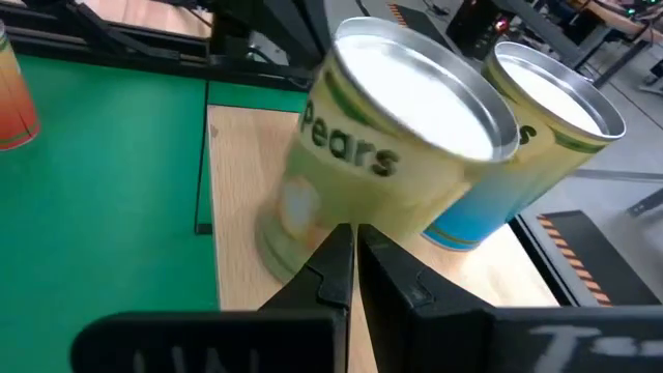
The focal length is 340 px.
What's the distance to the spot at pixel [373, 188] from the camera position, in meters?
The spot at pixel [373, 188] appears at a camera distance of 0.110 m.

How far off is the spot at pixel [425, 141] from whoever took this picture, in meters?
The depth of the spot at pixel [425, 141] is 0.094 m.

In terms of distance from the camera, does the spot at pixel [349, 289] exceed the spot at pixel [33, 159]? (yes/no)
No

